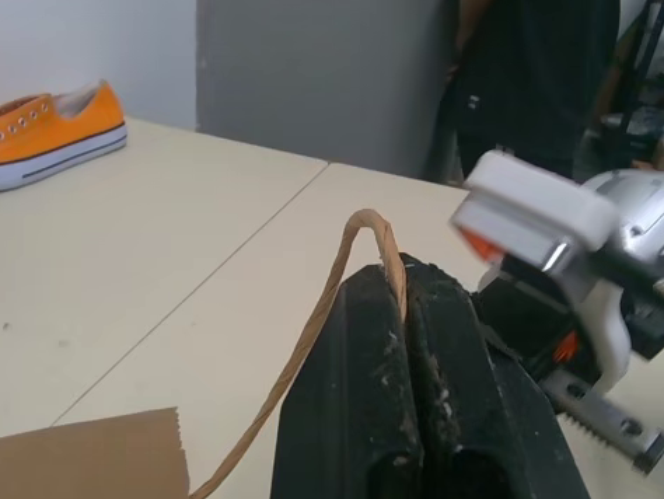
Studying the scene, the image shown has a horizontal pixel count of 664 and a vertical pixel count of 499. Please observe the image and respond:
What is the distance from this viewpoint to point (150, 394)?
0.35m

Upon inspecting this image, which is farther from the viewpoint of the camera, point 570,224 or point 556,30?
point 556,30

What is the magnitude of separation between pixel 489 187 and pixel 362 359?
120 mm

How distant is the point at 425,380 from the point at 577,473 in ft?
0.06

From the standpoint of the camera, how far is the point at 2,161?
57.3cm

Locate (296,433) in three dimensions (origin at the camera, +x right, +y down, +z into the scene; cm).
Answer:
(-0.4, 2.1, 6.3)

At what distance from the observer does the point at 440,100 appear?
100.8cm

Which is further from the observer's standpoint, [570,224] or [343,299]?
[570,224]

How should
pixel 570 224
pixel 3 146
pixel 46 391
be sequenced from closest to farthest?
pixel 570 224 → pixel 46 391 → pixel 3 146

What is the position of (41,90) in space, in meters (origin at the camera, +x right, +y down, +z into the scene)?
(-0.380, -0.209, 0.734)

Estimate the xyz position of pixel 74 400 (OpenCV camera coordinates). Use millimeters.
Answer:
(-154, 91, 341)

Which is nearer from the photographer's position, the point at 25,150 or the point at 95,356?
the point at 95,356

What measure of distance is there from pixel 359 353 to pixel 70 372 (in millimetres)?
347

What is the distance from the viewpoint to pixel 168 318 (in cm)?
41.9

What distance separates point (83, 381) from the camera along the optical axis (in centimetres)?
35.5

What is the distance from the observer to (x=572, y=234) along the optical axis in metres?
0.18

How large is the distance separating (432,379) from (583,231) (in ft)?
0.42

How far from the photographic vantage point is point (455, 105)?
1009 mm

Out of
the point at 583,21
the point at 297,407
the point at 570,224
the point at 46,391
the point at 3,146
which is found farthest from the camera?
the point at 583,21

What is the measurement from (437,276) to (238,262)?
0.43 m

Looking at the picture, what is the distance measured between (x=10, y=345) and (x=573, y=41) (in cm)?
91.5

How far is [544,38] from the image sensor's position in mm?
910

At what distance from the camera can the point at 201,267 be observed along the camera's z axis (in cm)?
48.6
